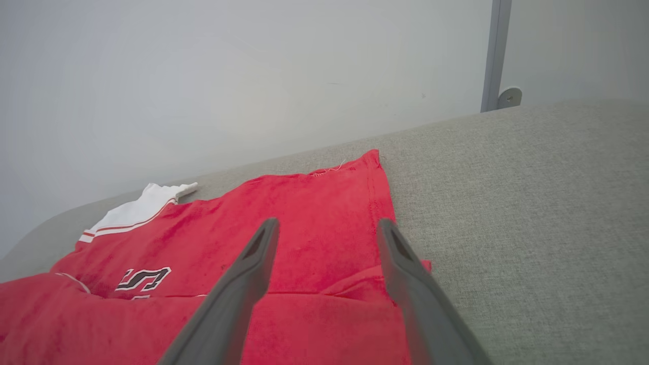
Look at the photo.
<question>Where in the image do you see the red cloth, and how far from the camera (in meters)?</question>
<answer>(227, 222), 0.269 m</answer>
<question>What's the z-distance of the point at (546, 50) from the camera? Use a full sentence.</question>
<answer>From the viewpoint of this photo, the point at (546, 50) is 0.415 m away.</answer>
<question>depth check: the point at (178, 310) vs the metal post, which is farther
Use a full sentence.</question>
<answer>Of the pair the point at (178, 310) and the metal post, the one farther out is the metal post.</answer>
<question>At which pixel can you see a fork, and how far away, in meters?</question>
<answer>I don't see the fork anywhere in the frame.</answer>
